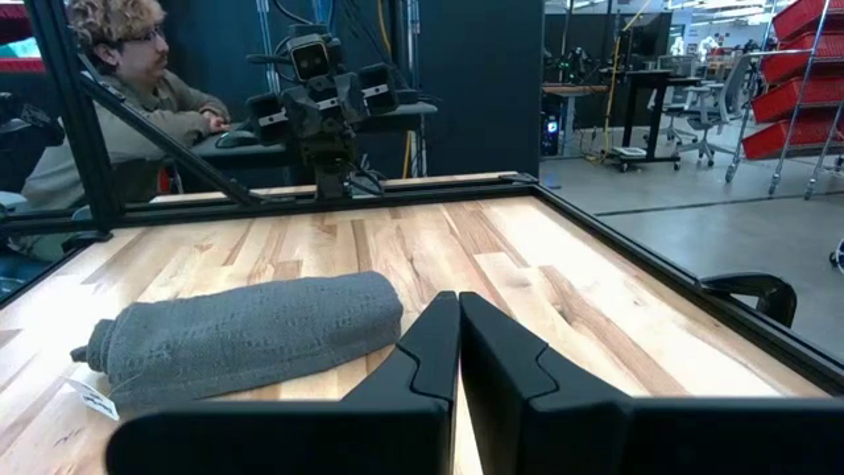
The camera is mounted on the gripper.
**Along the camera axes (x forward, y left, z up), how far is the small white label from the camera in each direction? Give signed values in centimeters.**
[32.0, 24.6, -12.1]

